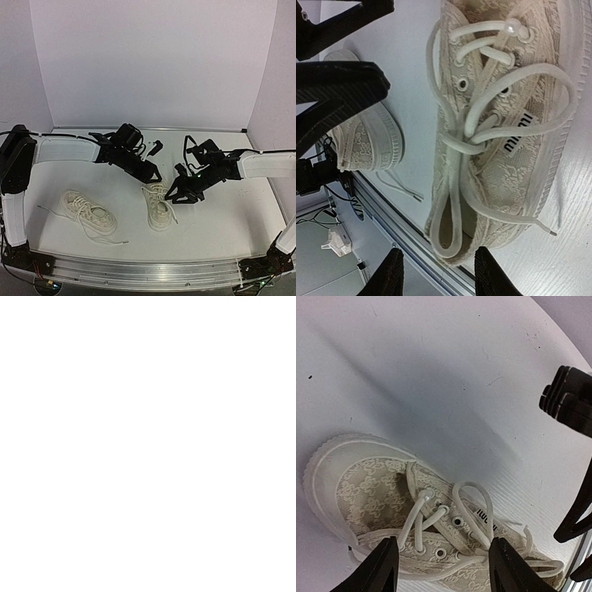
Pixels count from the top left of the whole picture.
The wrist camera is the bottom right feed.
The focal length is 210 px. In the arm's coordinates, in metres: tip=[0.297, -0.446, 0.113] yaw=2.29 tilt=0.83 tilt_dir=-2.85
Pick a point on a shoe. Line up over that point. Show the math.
Shoe: pixel (371, 487)
Going straight down, the gripper lands at: (417, 532)
Offset right in the image ≈ -0.032 m
Offset up in the image ≈ 0.032 m
Image right, in the arm's axes = (cos(yaw), sin(yaw)) = (cos(2.29), sin(2.29)) = (-0.659, 0.752)
Image up, in the arm's axes = (-sin(yaw), cos(yaw)) = (-0.752, -0.659)
Move = offset right · image right + offset up · image up = -0.032 · (-0.659, 0.752) + 0.032 · (-0.752, -0.659) = (-0.003, -0.045) m
Target = tip + move = (0.297, -0.446) + (-0.003, -0.045) = (0.294, -0.491) m
Length of the move = √((-0.003)² + (-0.045)²) = 0.045 m
Already lined up (within 0.02 m)? 0.045 ≥ 0.02, so no
